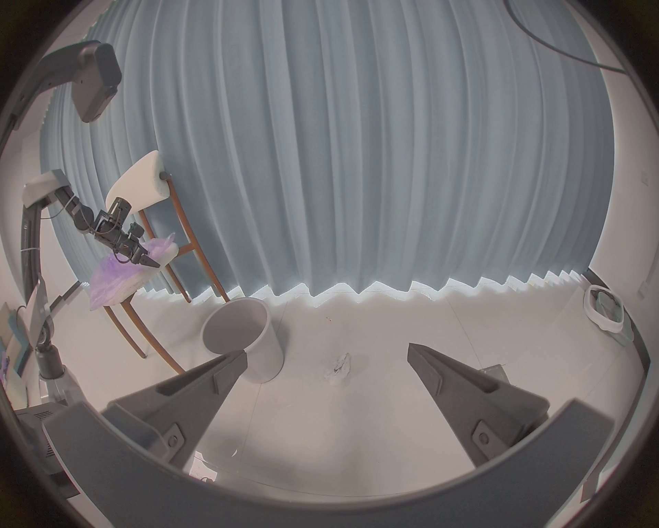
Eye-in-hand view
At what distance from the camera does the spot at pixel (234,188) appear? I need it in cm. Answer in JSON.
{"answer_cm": 65.7}
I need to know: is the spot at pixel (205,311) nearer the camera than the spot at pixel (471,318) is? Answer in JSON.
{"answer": false}
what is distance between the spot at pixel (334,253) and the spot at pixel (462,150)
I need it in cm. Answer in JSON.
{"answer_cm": 66.1}
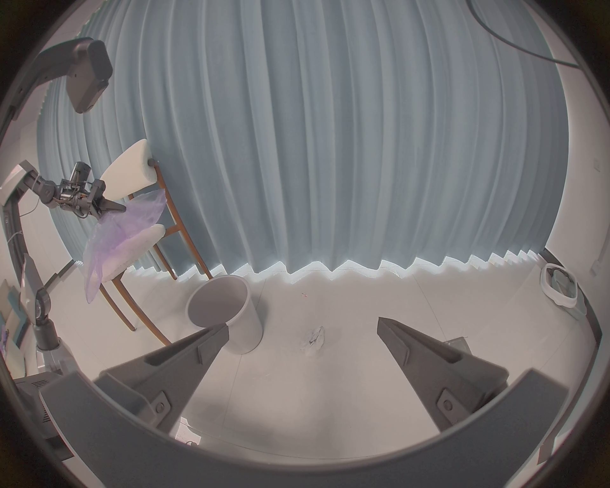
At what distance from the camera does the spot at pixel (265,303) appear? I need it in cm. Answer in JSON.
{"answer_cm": 70.9}
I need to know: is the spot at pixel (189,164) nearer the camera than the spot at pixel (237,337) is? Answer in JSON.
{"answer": false}
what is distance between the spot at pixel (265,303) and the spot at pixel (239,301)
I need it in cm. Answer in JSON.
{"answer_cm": 13.0}
